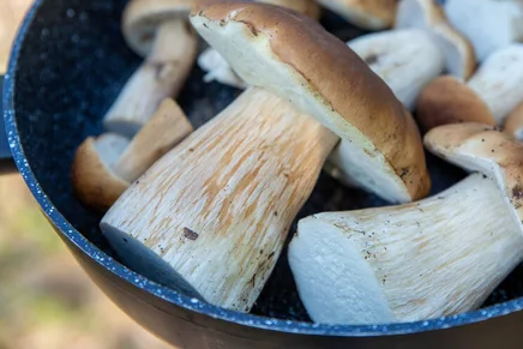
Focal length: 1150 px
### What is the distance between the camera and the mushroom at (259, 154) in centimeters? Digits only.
40.6

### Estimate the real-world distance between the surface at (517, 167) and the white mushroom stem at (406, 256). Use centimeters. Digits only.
4.8

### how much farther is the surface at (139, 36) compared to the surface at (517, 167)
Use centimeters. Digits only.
12.7

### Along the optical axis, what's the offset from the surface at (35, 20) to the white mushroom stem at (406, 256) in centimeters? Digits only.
-7.6

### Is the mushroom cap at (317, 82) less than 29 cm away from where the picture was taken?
No.

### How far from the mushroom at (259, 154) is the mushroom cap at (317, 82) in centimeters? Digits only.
4.9

